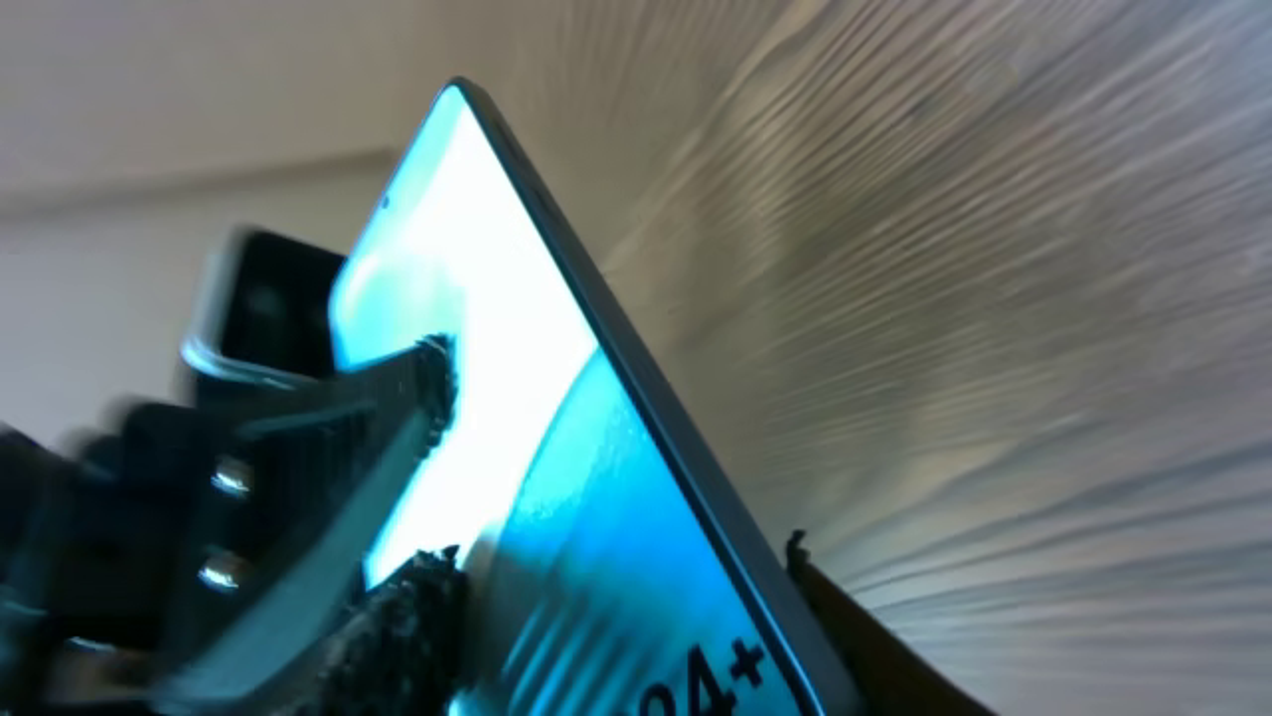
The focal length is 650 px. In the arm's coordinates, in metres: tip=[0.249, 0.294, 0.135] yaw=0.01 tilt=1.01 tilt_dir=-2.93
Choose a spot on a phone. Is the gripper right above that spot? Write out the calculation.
Phone: pixel (599, 478)
Going straight down, the gripper lands at: (1132, 313)
Gap right in the picture ≈ -0.002 m
Gap up in the picture ≈ 0.023 m, after correcting for the viewing angle (in raw pixels, the point is below the landing spot)
Picture right, in the arm's axes = (cos(yaw), sin(yaw)) = (cos(0.01), sin(0.01)) = (1.000, 0.010)
Picture up, in the arm's axes = (-sin(yaw), cos(yaw)) = (-0.010, 1.000)
Move = gap right × picture right + gap up × picture up = -0.002 × (1.000, 0.010) + 0.023 × (-0.010, 1.000) = (-0.002, 0.023) m
Goal = tip + move = (0.249, 0.294) + (-0.002, 0.023) = (0.247, 0.317) m
Length of the move = √((-0.002)² + 0.023²) = 0.023 m
Lined up (within 0.02 m)? 0.023 ≥ 0.02, so no
